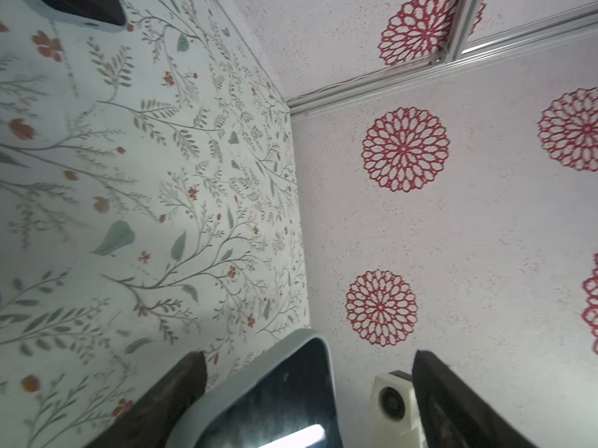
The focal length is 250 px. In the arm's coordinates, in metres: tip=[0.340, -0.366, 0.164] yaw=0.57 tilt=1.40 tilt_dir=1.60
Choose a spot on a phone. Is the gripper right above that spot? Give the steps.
Phone: pixel (98, 17)
Going straight down, the gripper lands at: (27, 374)
Error right in the picture ≈ -0.067 m (as if seen from straight overhead; perspective puts the point's pixel right of the landing spot)
Error up in the picture ≈ 0.223 m
Picture right, in the arm's axes = (cos(yaw), sin(yaw)) = (cos(0.57), sin(0.57)) = (0.842, 0.540)
Picture up, in the arm's axes = (-sin(yaw), cos(yaw)) = (-0.540, 0.842)
Move = error right × picture right + error up × picture up = -0.067 × (0.842, 0.540) + 0.223 × (-0.540, 0.842) = (-0.177, 0.152) m
New position = tip + move = (0.340, -0.366) + (-0.177, 0.152) = (0.163, -0.214) m
Length of the move = √((-0.177)² + 0.152²) = 0.233 m
Lined up (within 0.02 m)? 0.233 ≥ 0.02, so no
